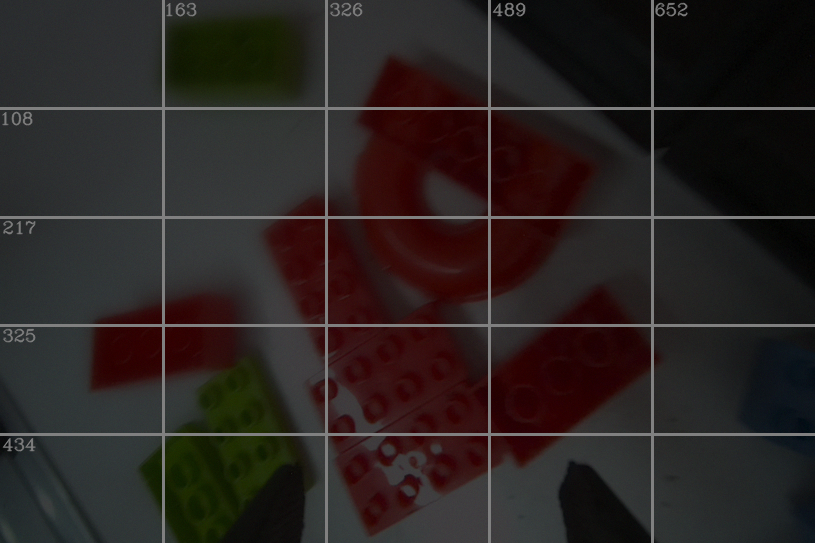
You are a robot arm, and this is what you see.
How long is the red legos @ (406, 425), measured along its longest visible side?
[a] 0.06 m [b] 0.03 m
a
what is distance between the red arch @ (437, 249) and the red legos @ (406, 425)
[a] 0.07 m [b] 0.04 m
a
